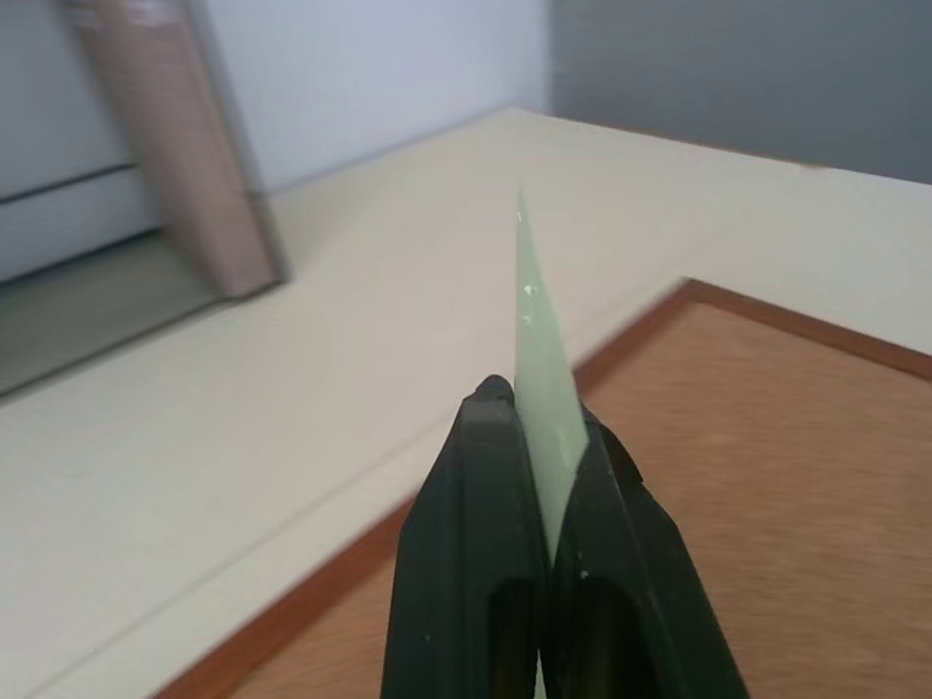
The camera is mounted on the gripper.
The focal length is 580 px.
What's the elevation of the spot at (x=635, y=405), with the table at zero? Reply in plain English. It's 0.000 m up.
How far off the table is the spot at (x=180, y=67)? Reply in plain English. It's 0.149 m up.
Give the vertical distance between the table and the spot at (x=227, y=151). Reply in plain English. It's 0.096 m up.
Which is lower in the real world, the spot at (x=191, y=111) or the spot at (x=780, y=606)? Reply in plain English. It's the spot at (x=780, y=606).
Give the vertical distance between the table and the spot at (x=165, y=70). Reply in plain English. It's 0.149 m up.
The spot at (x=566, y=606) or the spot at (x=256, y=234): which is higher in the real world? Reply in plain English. It's the spot at (x=566, y=606).
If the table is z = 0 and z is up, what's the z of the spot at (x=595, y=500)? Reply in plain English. It's 0.138 m up.
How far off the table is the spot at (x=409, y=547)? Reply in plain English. Its height is 0.136 m.
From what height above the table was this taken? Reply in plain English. It's 0.191 m up.
